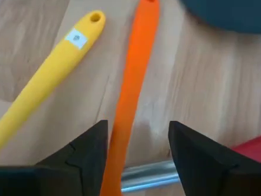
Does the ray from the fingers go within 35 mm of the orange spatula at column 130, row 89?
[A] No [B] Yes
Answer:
B
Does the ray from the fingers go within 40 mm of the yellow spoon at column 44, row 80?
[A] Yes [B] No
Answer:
B
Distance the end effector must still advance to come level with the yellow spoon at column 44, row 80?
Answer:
11 mm
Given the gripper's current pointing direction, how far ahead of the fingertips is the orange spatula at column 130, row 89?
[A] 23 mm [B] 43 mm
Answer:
A
